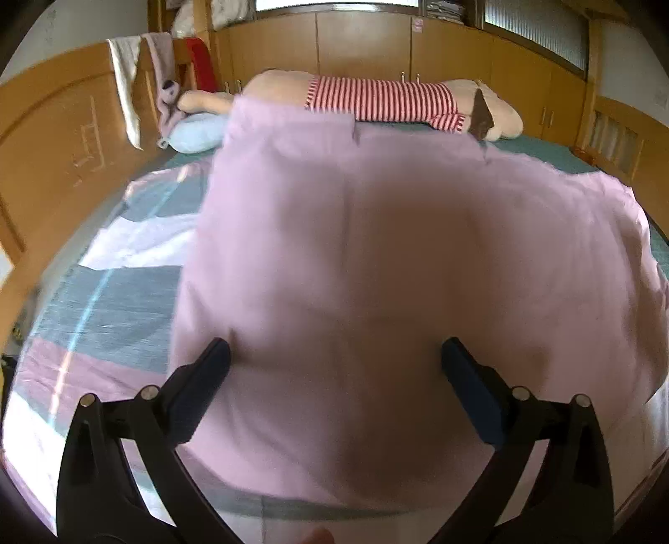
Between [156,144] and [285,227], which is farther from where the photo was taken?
[156,144]

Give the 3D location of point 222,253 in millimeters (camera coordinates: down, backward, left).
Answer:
(-8, -136, 64)

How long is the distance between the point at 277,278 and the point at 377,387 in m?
0.072

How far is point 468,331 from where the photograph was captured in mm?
119

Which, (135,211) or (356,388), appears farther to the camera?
(135,211)

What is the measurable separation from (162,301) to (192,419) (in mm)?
248

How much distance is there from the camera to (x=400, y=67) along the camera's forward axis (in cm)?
82.9

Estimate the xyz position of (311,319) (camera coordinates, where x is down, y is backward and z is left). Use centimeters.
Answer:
(2.5, -11.9, 1.1)

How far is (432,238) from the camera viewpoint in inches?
5.75

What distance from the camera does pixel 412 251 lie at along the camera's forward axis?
141 millimetres

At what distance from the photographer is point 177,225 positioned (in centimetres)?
37.3

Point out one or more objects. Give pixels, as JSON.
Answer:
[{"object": "patchwork bedspread", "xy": [104, 300]}]

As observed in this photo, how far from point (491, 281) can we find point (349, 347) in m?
0.094

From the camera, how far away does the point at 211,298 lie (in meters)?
0.124

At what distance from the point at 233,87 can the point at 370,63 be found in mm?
628

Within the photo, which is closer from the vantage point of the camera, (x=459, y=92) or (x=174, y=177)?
(x=174, y=177)

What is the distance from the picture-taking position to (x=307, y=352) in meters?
0.113

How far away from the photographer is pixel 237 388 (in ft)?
0.340
